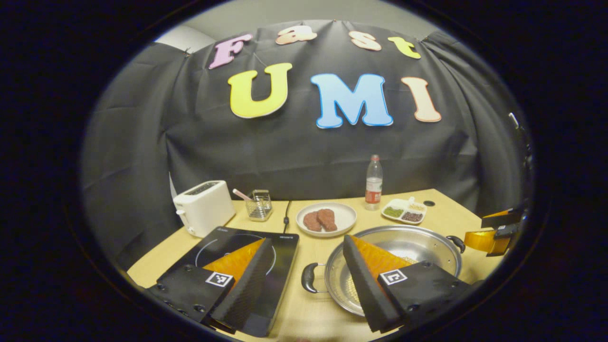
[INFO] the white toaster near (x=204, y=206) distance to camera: 432 millimeters
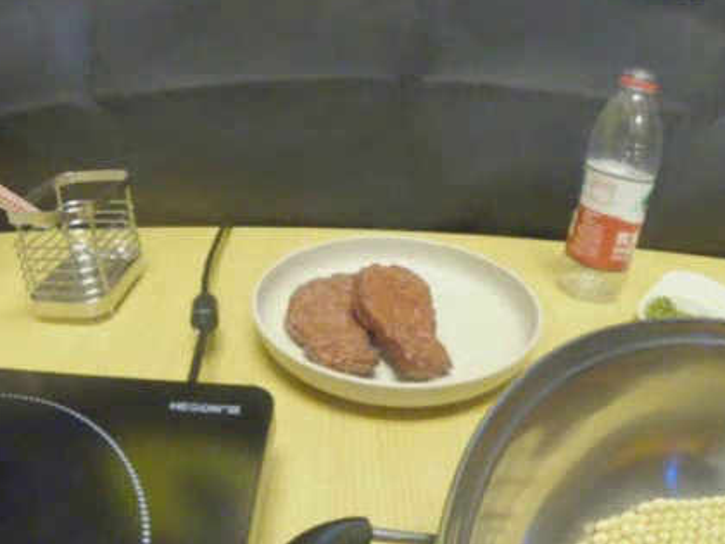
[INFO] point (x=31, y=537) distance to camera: 162 millimeters
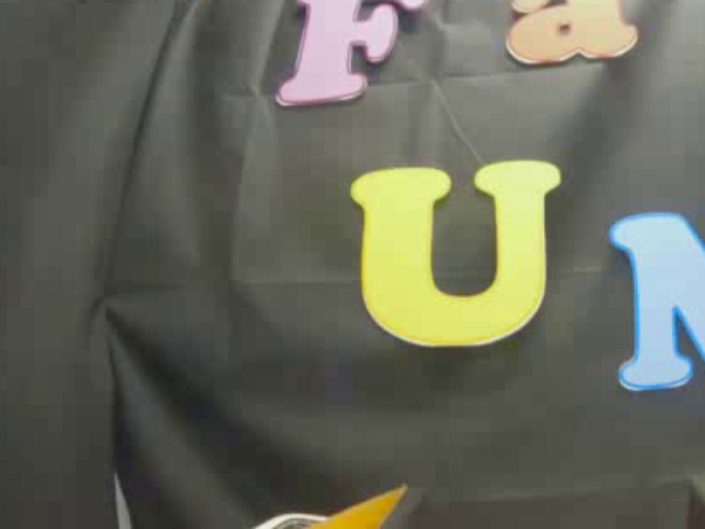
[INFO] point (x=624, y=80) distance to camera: 876 millimeters
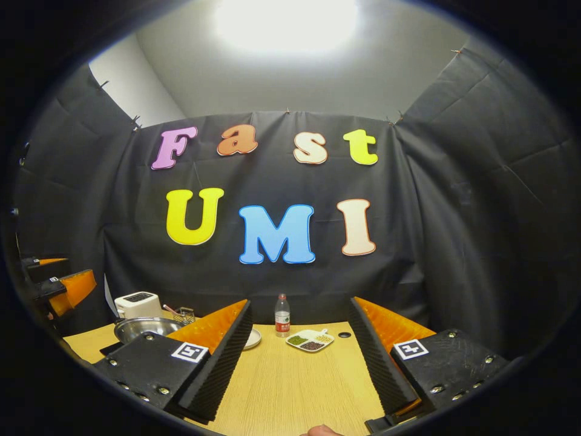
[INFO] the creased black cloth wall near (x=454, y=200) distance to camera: 591 millimeters
